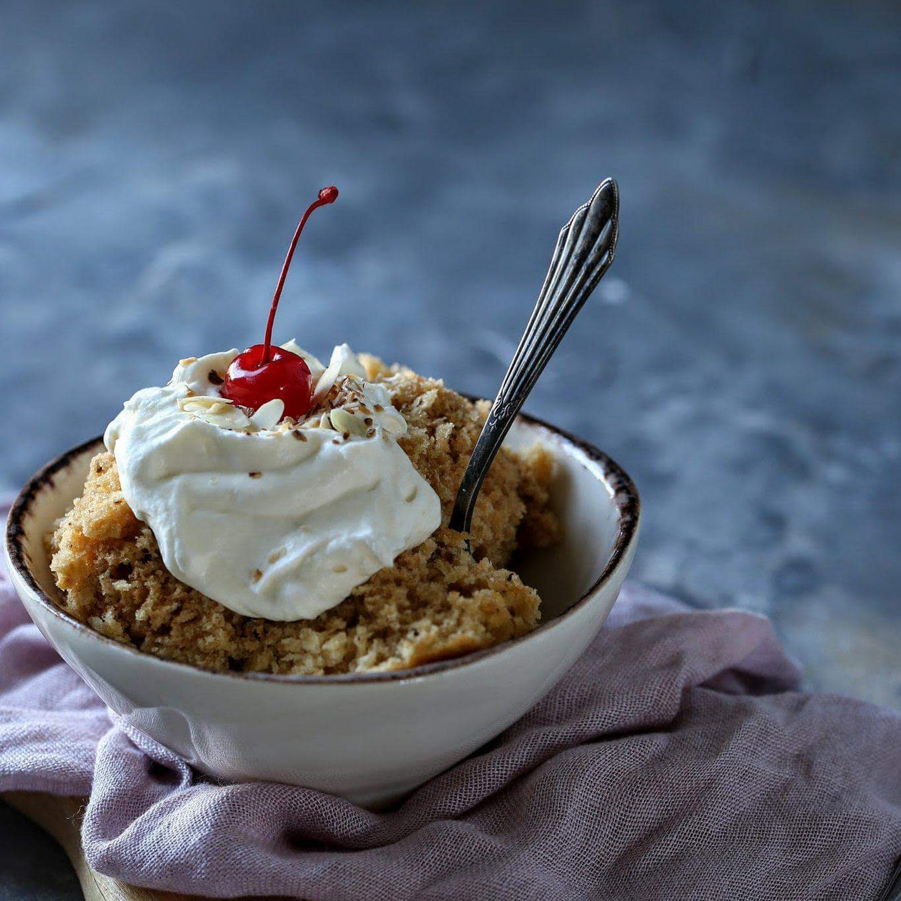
depth of the cream swirl located at (x=271, y=487)	323 mm.
sensor-to-silver spoon located at (x=544, y=330) distance	353 mm.
the red fruit located at (x=270, y=360) depth value	350 mm.
farther target (the spot at (x=521, y=435), the spot at (x=393, y=540))	The spot at (x=521, y=435).
